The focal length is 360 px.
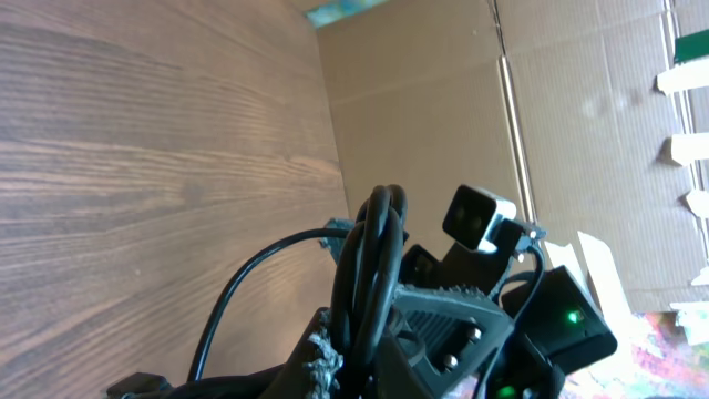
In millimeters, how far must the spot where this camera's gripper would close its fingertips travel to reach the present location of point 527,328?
244

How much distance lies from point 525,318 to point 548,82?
653mm

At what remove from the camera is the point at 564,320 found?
0.28 metres

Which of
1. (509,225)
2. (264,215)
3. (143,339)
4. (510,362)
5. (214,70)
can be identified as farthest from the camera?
(264,215)

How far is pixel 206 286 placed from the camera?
0.48m

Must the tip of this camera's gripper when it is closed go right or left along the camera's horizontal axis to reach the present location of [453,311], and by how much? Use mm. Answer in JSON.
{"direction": "right", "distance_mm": 54}

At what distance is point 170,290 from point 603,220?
2.653 feet

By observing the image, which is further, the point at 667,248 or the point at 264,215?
the point at 667,248

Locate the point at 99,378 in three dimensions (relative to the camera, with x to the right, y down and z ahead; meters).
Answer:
(-0.244, 0.170, 0.339)

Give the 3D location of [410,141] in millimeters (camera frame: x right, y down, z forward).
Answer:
(134, -144, 883)

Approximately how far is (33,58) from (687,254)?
1046 mm

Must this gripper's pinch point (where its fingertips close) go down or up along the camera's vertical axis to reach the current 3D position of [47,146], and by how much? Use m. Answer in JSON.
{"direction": "up", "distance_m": 0.083}

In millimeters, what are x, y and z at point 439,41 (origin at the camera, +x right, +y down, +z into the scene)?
(196, -371, 842)

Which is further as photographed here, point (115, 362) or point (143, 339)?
point (143, 339)

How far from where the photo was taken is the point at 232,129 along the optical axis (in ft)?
1.89

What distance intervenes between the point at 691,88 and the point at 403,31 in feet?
1.93

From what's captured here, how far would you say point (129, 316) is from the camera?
37.5 cm

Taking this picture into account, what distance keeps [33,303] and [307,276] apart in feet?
1.49

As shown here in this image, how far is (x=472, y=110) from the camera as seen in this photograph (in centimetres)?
82.6

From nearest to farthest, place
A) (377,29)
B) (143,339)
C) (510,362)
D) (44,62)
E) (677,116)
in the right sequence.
(510,362) → (44,62) → (143,339) → (677,116) → (377,29)

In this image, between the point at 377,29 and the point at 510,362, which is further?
the point at 377,29

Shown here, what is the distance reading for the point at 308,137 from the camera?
818mm

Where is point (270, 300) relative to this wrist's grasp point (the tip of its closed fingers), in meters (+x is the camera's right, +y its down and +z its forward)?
(-0.140, 0.133, 0.501)

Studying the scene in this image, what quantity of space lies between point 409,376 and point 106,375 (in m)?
0.40

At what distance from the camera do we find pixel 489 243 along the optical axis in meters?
0.25

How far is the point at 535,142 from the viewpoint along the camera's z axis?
0.78 metres

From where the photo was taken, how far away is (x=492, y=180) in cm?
82.2
